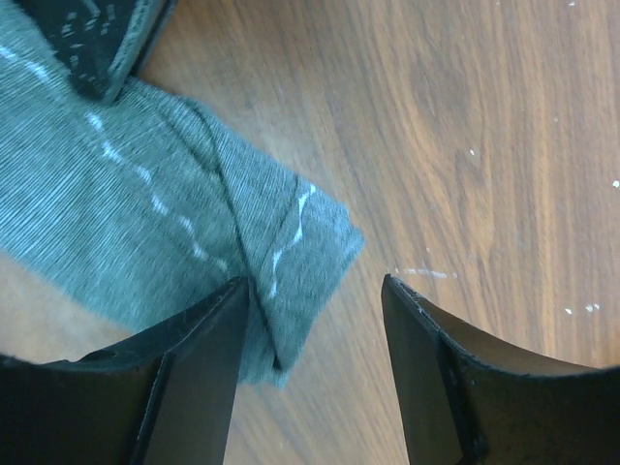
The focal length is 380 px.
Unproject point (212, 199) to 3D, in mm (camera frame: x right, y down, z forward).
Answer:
(-39, -15, 140)

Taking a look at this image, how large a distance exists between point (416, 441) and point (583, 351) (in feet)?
0.741

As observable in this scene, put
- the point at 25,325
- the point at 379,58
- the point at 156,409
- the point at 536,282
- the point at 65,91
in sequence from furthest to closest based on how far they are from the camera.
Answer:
the point at 536,282, the point at 379,58, the point at 25,325, the point at 65,91, the point at 156,409

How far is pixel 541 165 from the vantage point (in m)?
0.213

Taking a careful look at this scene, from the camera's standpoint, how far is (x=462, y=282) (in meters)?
0.212

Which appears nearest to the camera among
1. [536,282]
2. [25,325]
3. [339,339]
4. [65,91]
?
[65,91]

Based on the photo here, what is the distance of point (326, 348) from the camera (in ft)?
0.631

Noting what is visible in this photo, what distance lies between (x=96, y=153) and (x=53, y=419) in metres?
0.097

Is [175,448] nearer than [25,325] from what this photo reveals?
Yes

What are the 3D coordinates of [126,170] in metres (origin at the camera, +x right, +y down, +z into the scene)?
(-0.063, -0.023, 0.125)

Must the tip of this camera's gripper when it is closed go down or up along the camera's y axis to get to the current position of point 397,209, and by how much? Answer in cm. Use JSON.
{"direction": "up", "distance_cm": 3.2}

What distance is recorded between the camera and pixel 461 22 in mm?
178

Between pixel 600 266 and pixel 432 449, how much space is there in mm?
228

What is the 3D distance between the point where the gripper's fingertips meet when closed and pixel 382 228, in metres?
0.056

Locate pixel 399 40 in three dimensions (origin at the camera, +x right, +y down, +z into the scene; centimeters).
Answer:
(3.7, -8.9, 17.0)

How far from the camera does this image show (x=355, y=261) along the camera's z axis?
0.614ft

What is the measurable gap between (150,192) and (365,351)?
0.132 meters

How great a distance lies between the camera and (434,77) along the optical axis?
0.590ft

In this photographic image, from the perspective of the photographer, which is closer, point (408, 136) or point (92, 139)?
point (92, 139)

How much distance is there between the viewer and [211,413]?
0.324 ft

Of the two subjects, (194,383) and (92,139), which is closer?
(194,383)

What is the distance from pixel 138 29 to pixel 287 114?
0.069 metres

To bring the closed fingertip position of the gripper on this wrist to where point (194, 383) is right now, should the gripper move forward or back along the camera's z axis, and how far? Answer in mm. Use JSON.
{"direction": "back", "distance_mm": 64}

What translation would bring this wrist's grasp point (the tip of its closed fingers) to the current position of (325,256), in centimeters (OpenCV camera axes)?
(0.5, -1.1, 0.1)

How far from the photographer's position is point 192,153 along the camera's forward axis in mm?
137

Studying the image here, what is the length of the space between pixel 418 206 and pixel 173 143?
11.8 centimetres

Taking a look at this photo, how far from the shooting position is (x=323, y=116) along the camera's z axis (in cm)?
16.6
